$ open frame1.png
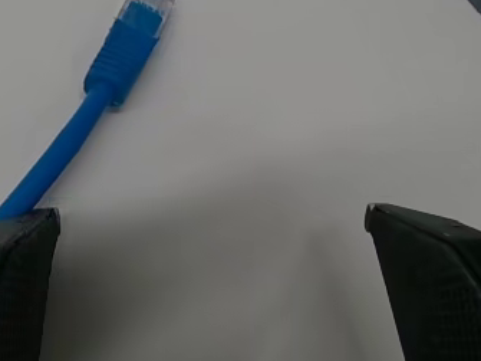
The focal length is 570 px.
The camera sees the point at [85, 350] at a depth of 9.9 centimeters.
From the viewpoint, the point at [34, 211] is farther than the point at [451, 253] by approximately 2.0 centimeters.
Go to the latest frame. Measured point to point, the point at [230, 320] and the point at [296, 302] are 1.5 centimeters apart.
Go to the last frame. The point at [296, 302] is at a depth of 12.0 centimeters.
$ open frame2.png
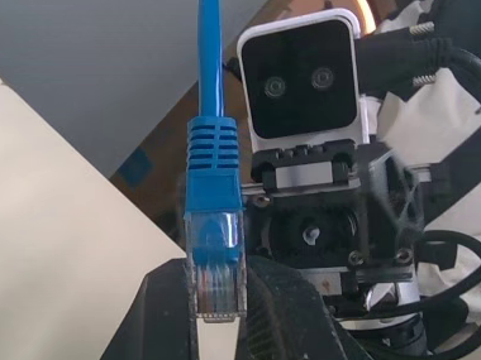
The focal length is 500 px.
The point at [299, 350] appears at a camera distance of 6.8 centimeters.
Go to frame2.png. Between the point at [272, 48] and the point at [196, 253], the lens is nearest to the point at [196, 253].
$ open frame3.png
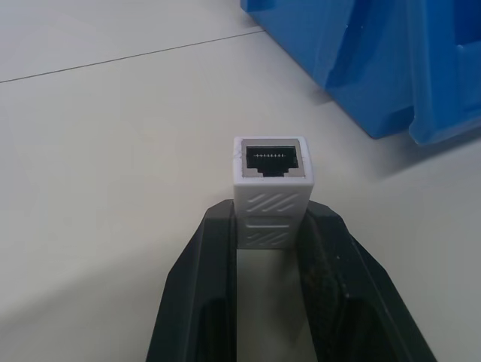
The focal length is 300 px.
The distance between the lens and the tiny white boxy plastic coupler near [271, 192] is 7.7 centimeters.
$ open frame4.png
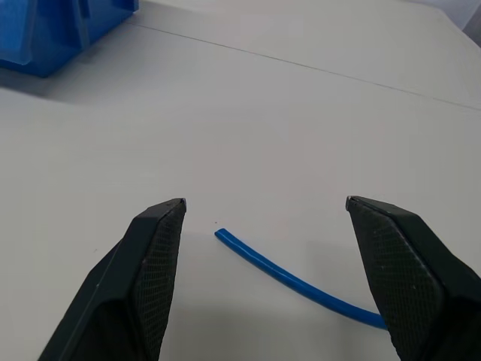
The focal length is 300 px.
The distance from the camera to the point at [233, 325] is 11.4 centimeters.
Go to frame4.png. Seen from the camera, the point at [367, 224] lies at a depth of 8.8 centimeters.
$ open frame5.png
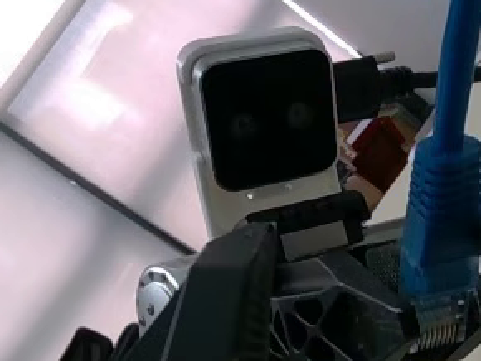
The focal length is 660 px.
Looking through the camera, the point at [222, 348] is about 6.6 centimeters away.
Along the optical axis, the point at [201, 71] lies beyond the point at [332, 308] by 4.1 centimeters.
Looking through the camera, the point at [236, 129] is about 19.5 centimeters away.
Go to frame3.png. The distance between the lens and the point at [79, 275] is 9.3 centimeters.
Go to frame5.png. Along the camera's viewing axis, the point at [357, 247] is 19.1 centimeters out.
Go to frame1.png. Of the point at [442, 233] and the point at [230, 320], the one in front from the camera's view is the point at [442, 233].
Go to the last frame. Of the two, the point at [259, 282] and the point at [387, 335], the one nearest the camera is the point at [259, 282].
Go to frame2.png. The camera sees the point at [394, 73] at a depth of 20.2 centimeters.
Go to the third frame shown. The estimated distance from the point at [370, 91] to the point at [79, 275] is 12.5 centimeters.
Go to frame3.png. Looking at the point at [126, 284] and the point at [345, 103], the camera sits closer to the point at [126, 284].
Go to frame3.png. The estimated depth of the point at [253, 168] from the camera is 7.8 centimeters.
